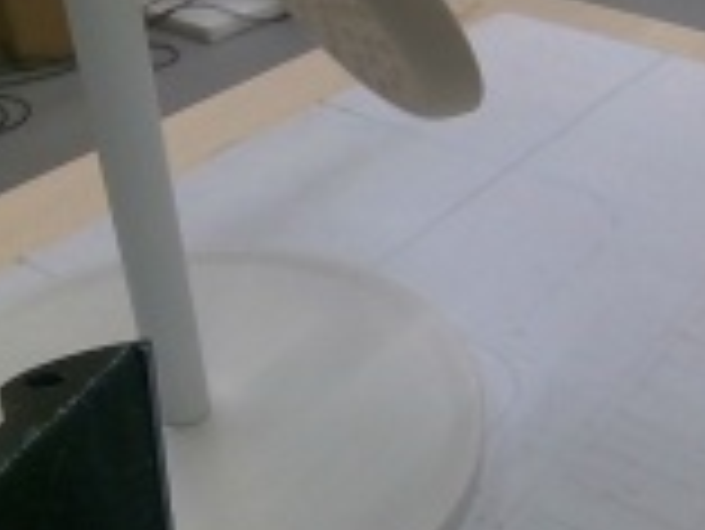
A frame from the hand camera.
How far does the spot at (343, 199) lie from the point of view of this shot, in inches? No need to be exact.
19in

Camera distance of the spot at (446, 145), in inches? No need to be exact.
21in

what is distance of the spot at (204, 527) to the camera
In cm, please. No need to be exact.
30cm

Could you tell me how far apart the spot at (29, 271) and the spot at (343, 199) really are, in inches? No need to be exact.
6in

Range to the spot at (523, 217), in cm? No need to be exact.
47cm

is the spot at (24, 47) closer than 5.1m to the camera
Yes

